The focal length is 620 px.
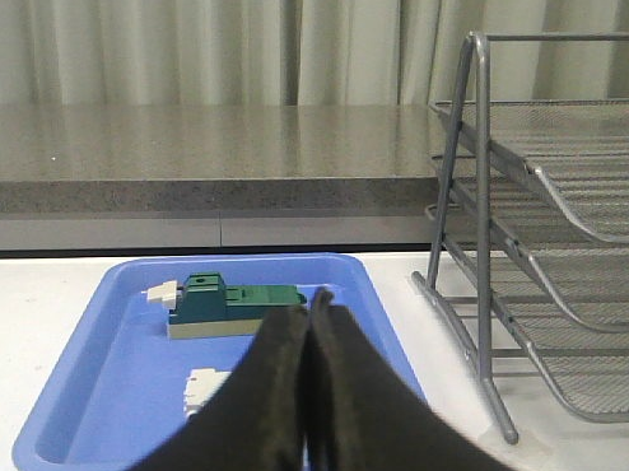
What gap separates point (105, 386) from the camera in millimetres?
491

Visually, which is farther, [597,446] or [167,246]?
[167,246]

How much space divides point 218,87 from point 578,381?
0.94 meters

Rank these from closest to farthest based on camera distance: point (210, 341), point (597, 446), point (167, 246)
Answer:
1. point (597, 446)
2. point (210, 341)
3. point (167, 246)

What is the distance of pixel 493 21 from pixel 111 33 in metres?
0.75

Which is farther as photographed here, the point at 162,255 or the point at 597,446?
the point at 162,255

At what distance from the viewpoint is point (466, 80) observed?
1.694 ft

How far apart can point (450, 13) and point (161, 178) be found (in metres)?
0.76

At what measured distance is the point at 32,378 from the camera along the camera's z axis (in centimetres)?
50.7

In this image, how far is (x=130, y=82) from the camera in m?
1.23

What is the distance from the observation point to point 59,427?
0.42m

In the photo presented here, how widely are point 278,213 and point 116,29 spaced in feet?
2.22

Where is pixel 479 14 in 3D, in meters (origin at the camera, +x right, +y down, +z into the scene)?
(0.325, -0.436, 1.221)

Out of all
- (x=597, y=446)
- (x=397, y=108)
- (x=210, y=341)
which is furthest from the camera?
(x=397, y=108)

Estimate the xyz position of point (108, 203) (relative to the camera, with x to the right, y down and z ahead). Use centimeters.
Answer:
(-24.0, -3.8, 72.6)

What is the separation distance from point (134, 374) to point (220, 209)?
0.28 metres

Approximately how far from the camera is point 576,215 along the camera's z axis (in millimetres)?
363

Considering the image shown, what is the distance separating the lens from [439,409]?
0.48 m

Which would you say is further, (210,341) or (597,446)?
(210,341)

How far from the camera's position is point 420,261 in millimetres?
733

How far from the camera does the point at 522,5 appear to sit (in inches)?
47.07

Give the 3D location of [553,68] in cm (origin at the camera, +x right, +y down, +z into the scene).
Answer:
(51.4, -36.1, 134.4)

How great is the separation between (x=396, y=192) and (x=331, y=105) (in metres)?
0.57
